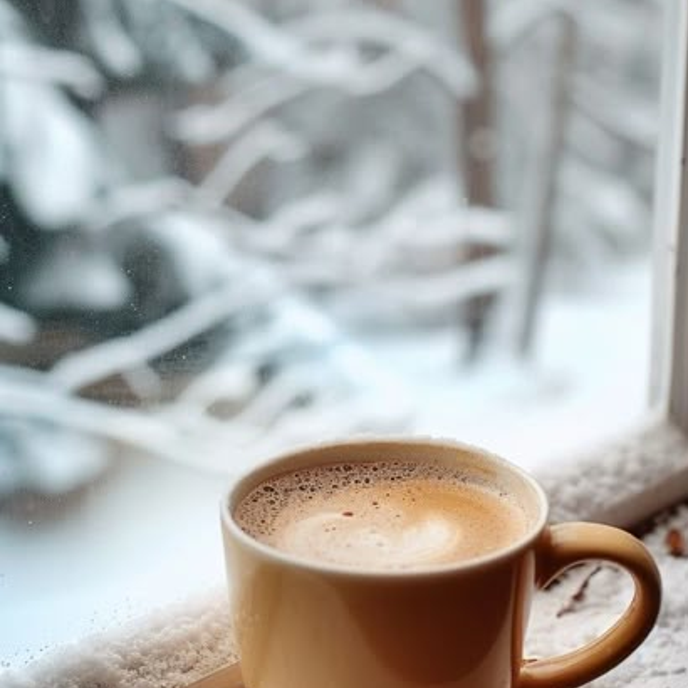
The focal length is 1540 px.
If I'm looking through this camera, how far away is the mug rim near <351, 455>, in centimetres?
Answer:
around 44.5 cm
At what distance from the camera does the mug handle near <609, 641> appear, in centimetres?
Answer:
around 42.1 cm
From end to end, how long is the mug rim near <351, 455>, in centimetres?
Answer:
around 8.8 cm
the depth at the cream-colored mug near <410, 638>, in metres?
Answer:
around 0.378 m
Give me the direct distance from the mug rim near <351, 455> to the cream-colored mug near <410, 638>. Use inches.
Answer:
around 3.1 in
